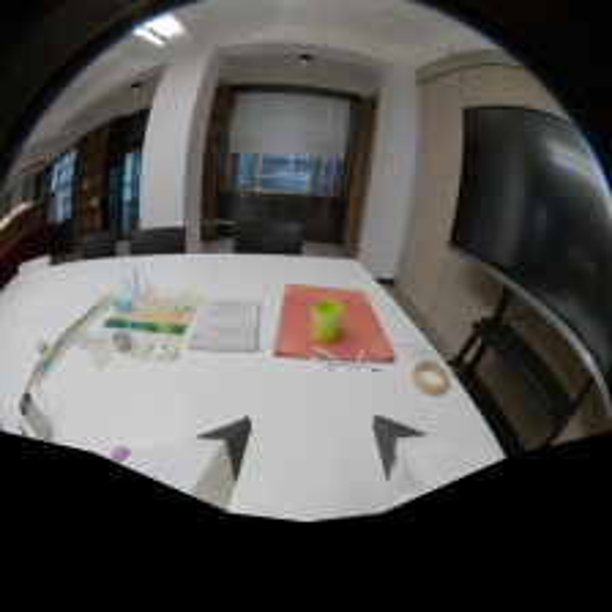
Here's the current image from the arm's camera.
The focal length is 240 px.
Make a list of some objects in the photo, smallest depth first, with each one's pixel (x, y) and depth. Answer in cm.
sticker sheet: [140, 351]; 47.8 cm
sticker sheet: [170, 353]; 49.1 cm
beige tape roll: [441, 370]; 50.9 cm
green cup: [326, 315]; 53.4 cm
white cable: [331, 362]; 53.7 cm
colorful paper craft: [143, 307]; 60.0 cm
gray book: [222, 323]; 60.2 cm
red folder: [362, 331]; 64.0 cm
black chair: [168, 239]; 137.9 cm
black chair: [249, 236]; 161.7 cm

